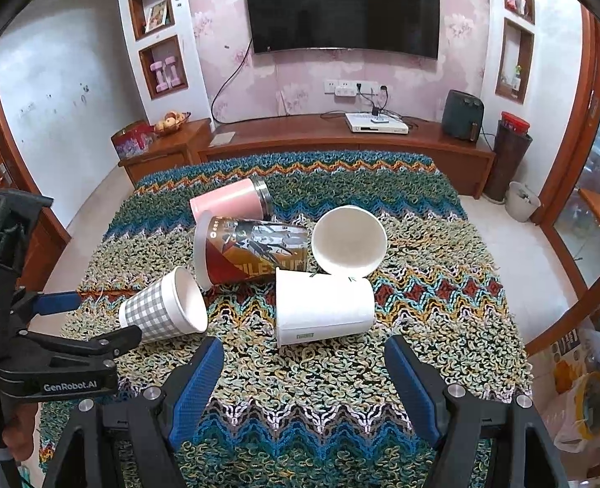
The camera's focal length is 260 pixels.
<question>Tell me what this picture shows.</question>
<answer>It shows a group of cups on a cloth-covered table in a living room, with black and blue grippers around the near side.</answer>
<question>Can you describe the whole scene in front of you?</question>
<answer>Several cups, most of them lying on their sides, are on a table covered with a colorful, textured cloth with zigzag bands. Dark gripper jaws with blue pads reach in from the bottom, and another gripper is at the left edge. Behind the table is a living room wall with a television, a long wooden cabinet and small wall niches.</answer>
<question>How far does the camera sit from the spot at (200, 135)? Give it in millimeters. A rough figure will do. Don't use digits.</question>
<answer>One thousand two hundred eighty-one millimetres.</answer>
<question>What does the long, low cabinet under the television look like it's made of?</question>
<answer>It looks like it's made of reddish-brown wood.</answer>
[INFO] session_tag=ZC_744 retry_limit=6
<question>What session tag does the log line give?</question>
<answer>The session tag is ZC_744.</answer>
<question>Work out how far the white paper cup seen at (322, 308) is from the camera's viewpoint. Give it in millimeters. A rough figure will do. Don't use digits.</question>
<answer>Two hundred two millimetres.</answer>
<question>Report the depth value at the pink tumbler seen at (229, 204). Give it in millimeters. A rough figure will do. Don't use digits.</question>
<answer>Three hundred seventeen millimetres.</answer>
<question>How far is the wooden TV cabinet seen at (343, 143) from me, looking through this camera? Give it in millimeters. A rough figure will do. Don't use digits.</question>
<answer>One thousand two hundred thirty millimetres.</answer>
